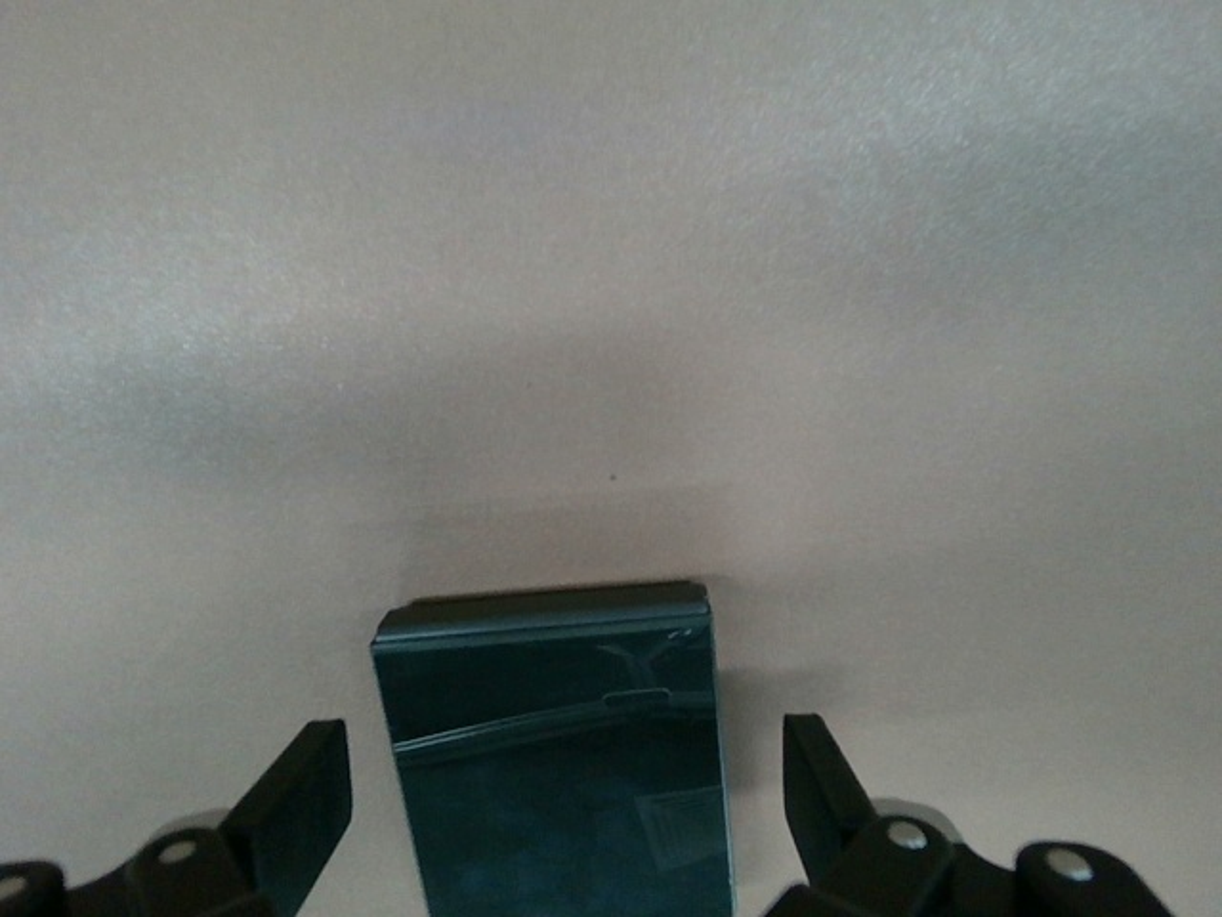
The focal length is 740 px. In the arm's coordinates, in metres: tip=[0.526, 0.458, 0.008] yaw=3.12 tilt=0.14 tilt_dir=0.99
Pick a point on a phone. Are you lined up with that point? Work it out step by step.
Phone: pixel (554, 755)
Going straight down, the gripper lands at: (566, 730)
Gap right in the picture ~ -0.002 m
Gap up in the picture ~ -0.002 m
Picture right, in the arm's axes = (cos(yaw), sin(yaw)) = (cos(3.12), sin(3.12)) = (-1.000, 0.022)
Picture up, in the arm's axes = (-sin(yaw), cos(yaw)) = (-0.022, -1.000)
Move = gap right * picture right + gap up * picture up = -0.002 * (-1.000, 0.022) + (-0.002) * (-0.022, -1.000) = (0.002, 0.002) m
New position = tip + move = (0.526, 0.458) + (0.002, 0.002) = (0.528, 0.460) m
Distance to move = sqrt(0.002**2 + 0.002**2) = 0.003 m
Lined up (within 0.02 m)? 0.003 < 0.02, so yes
